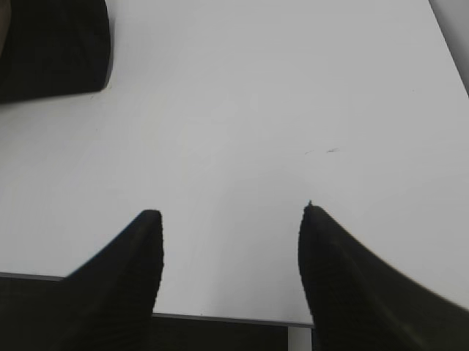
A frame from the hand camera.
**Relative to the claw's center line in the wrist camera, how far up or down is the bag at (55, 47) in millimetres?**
up by 25mm

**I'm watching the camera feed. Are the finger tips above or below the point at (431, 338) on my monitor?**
above

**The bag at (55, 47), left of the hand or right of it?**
left

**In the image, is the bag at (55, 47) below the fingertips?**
no

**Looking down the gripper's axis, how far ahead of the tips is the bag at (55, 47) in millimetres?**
301mm

